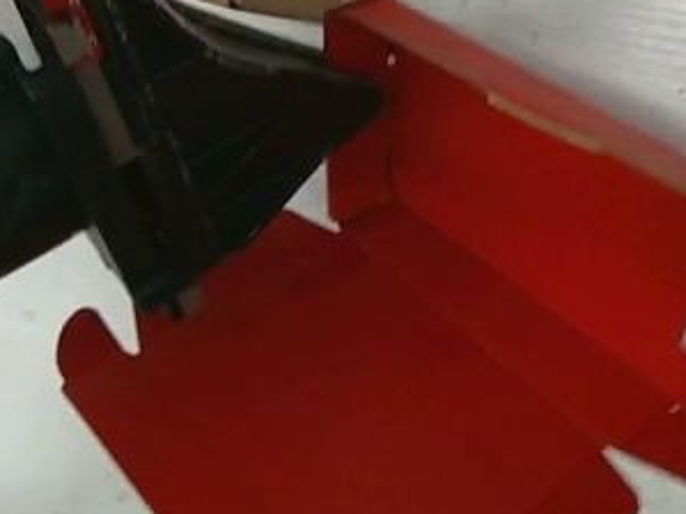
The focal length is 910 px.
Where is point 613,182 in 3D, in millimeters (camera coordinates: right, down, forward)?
(73, -20, 239)

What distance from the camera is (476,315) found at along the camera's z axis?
27.3cm

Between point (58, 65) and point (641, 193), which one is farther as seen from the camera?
point (641, 193)

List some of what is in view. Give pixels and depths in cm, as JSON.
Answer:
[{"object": "flat red panel", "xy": [393, 425], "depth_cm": 23.9}]

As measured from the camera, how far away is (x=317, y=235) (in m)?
0.30

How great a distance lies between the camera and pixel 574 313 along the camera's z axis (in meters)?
0.27

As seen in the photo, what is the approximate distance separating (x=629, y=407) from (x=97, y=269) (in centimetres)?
28.0

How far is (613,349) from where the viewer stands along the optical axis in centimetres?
26.1

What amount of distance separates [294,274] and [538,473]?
100 millimetres

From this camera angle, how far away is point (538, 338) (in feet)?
0.87

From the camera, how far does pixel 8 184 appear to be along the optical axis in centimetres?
20.4

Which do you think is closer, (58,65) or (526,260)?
(58,65)

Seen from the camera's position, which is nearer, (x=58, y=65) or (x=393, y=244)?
(x=58, y=65)

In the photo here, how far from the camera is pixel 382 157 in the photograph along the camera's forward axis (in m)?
0.31

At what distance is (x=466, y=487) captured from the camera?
0.23m

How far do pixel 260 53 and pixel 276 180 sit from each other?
0.04 meters

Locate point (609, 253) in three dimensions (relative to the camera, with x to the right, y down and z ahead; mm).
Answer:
(74, -1, 250)

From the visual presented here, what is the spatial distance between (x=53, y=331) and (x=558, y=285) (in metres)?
0.29
